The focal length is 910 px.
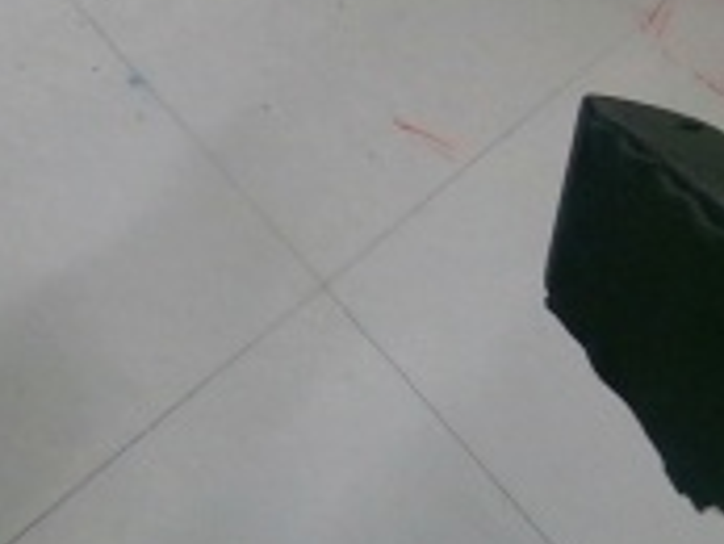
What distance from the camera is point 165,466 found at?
0.14 meters

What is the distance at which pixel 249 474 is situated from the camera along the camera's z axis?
14.0 centimetres

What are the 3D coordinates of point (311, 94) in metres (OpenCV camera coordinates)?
(-0.010, -0.034, 0.177)

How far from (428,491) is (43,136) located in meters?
0.09

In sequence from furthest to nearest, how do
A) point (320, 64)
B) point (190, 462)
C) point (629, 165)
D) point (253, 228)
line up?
point (320, 64) > point (253, 228) > point (190, 462) > point (629, 165)

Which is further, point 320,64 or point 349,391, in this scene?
point 320,64

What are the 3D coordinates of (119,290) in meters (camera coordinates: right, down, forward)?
(-0.039, 0.003, 0.143)

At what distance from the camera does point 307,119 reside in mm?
174

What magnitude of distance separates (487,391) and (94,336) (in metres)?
0.07

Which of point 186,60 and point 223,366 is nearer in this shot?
point 223,366

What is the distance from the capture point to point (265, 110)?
6.71 inches

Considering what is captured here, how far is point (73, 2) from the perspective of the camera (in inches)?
6.37

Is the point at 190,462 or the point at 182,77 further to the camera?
the point at 182,77

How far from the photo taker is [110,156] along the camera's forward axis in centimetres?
15.2

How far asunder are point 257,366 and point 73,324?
3.1 centimetres

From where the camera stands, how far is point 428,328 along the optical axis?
6.52 inches

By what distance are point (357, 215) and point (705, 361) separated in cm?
8.7

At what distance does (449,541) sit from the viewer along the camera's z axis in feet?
0.49

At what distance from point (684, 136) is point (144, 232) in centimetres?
8.4

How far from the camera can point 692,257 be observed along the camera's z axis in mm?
90

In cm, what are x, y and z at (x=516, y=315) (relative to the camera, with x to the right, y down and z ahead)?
(2.7, 0.8, 17.5)

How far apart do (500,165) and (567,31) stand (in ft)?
0.15

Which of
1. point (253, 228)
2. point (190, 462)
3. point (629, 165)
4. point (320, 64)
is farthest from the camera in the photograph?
point (320, 64)
